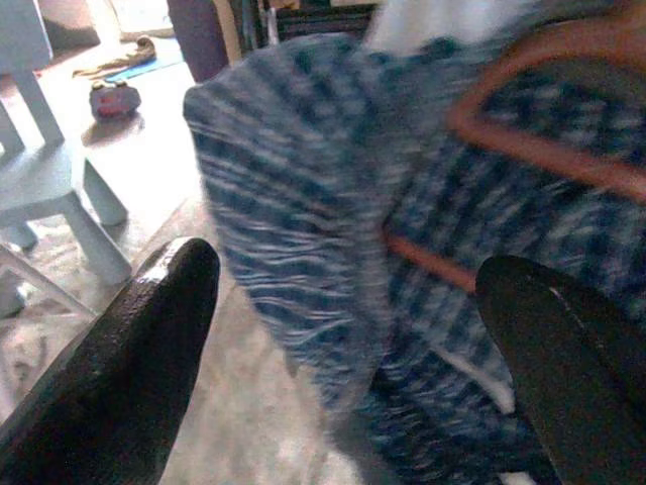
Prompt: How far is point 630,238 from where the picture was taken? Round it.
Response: Approximately 12 cm.

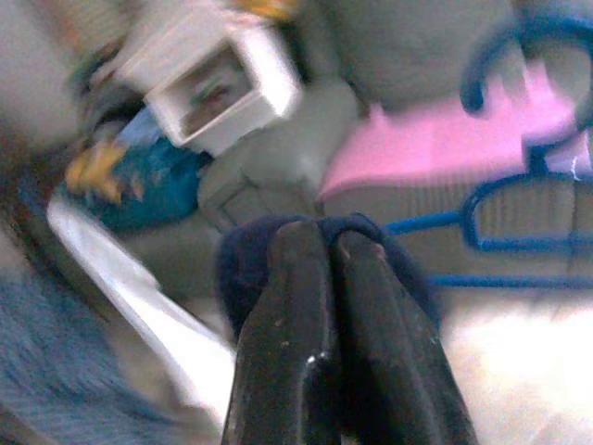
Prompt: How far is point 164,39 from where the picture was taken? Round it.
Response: Approximately 97 cm.

